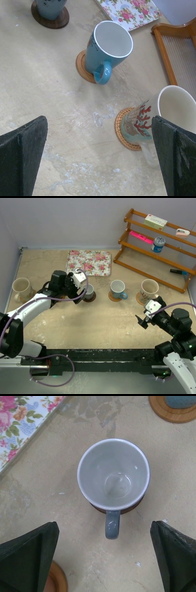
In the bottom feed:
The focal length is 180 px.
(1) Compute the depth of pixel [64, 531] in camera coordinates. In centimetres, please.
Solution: I'd estimate 26.3 centimetres.
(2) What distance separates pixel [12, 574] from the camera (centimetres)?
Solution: Its depth is about 8.6 centimetres.
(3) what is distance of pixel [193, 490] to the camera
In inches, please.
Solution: 9.3 inches or so.
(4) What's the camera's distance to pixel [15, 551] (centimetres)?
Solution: Its depth is about 8.8 centimetres.
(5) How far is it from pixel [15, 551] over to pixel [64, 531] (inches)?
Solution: It's about 7.0 inches.
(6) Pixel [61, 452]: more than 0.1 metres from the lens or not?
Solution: Yes
